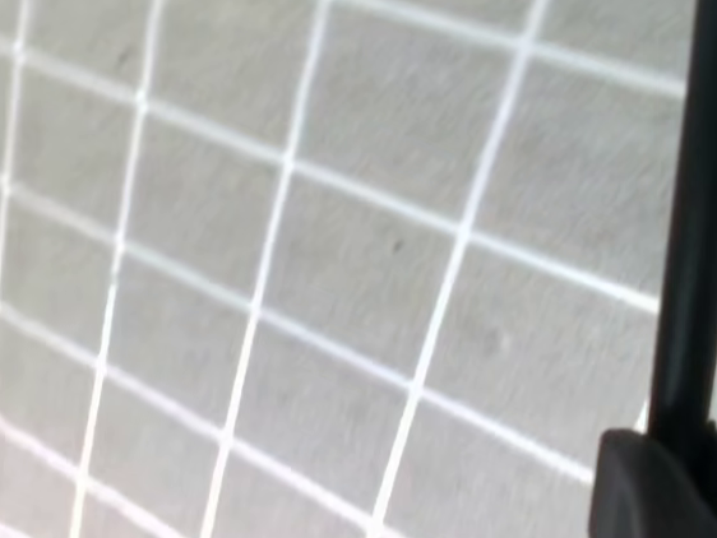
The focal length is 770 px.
In camera coordinates, pixel column 639, row 246 has a depth of 5.9 in.
In camera coordinates, pixel column 112, row 477 has a depth of 9.1 in.
In the comparison between pixel column 424, row 91 and pixel column 109, row 305, the closer to the camera is pixel column 424, row 91.
The camera depth at pixel column 263, row 126 is 7.2 in.
Seen from the camera, pixel column 467, row 417 lies at a depth of 6.8 in.
In camera coordinates, pixel column 225, row 96 has a depth of 7.3 in.
